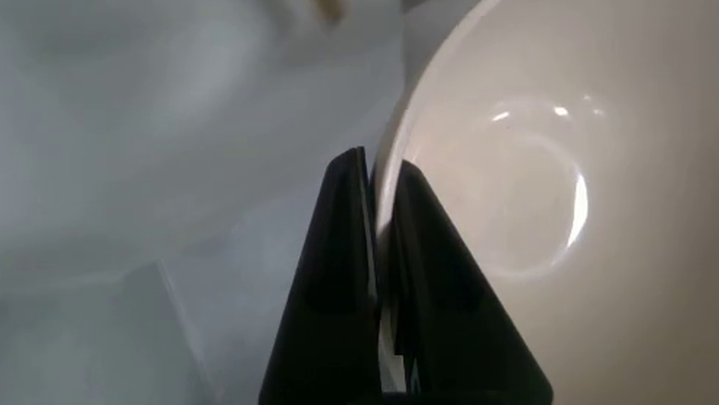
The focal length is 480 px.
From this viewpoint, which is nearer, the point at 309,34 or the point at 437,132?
the point at 437,132

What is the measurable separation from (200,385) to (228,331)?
0.088 m

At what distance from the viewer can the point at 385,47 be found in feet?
0.961

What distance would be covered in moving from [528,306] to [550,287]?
0.011 metres

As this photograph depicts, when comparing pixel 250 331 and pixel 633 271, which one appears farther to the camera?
pixel 250 331

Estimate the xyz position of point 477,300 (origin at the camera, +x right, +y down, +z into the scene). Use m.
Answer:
(0.019, 0.016, 0.081)

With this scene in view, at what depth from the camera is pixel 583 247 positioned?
0.172m

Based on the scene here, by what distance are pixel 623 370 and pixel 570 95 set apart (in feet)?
0.302

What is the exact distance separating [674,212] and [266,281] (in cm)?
59.8

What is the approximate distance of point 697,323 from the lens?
15.6cm

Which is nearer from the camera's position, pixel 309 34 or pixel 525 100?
pixel 525 100

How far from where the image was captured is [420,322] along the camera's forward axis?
7.8cm

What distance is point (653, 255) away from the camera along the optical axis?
0.166m

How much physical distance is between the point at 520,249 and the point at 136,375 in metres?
0.573

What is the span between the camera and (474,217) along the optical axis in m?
0.164

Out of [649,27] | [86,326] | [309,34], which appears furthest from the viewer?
[86,326]

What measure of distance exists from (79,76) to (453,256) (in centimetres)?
17.7

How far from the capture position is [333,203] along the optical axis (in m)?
0.099

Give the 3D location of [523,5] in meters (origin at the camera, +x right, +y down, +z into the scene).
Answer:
(0.043, -0.052, 0.125)

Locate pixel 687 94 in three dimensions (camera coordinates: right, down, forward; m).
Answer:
(0.100, -0.033, 0.148)

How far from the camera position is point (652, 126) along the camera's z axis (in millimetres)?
158

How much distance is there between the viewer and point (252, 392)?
700 millimetres

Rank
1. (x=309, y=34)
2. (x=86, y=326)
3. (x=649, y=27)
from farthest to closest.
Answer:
(x=86, y=326) → (x=309, y=34) → (x=649, y=27)
